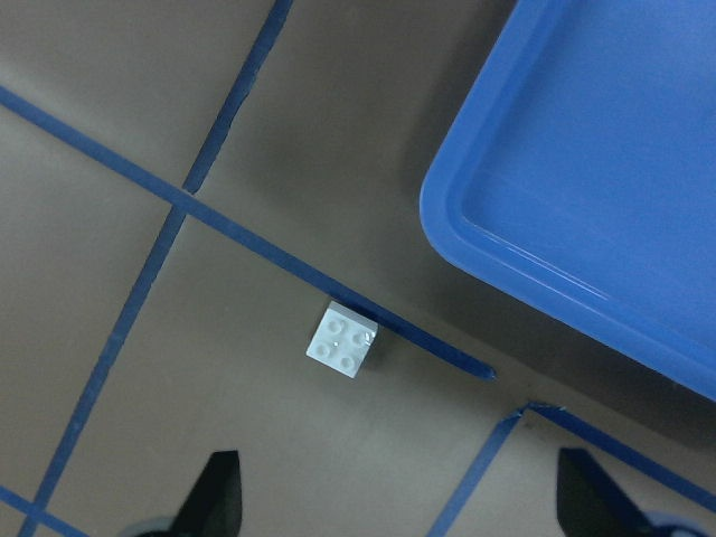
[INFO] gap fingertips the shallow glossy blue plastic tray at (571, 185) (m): 0.19
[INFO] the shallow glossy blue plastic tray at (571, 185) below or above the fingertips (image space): above
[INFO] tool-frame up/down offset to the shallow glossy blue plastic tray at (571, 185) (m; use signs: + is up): 0.09
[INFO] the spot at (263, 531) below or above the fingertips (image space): below
